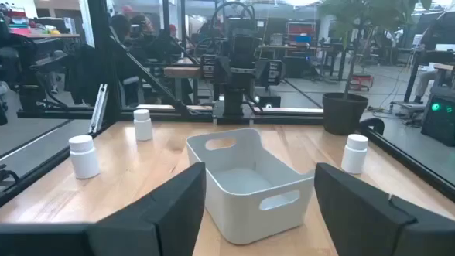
What's the range from the camera to the basket @ (256, 211) (centimeters)? No need to be exact.
=> 30 centimeters
How far is the white bottle @ (356, 147) from the end of the gripper fingers (centimeters)? No need to be exact.
=> 43 centimeters
Vertical offset of the basket @ (256, 211) w.r.t. gripper axis, tool frame. (in centimeters) No need to be exact.
=> 13 centimeters down
